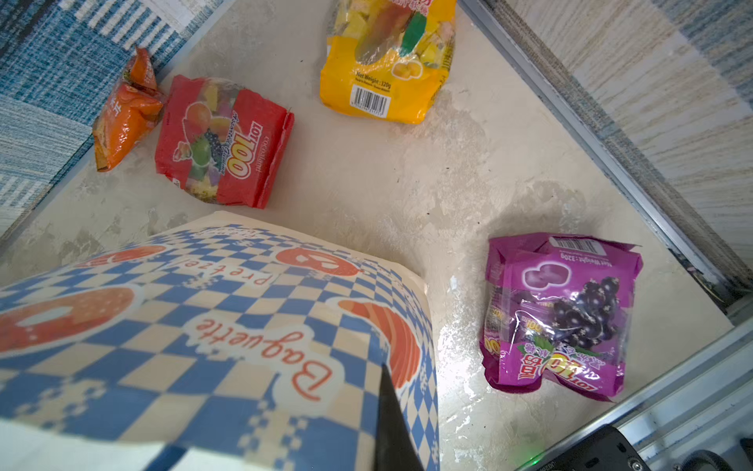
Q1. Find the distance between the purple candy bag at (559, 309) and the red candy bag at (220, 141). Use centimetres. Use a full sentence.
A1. A straight line from the purple candy bag at (559, 309) to the red candy bag at (220, 141) would be 41.3 centimeters long.

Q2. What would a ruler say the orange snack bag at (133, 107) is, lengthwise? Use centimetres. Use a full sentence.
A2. Judging from the image, the orange snack bag at (133, 107) is about 15.8 centimeters long.

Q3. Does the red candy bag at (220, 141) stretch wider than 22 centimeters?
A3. nope

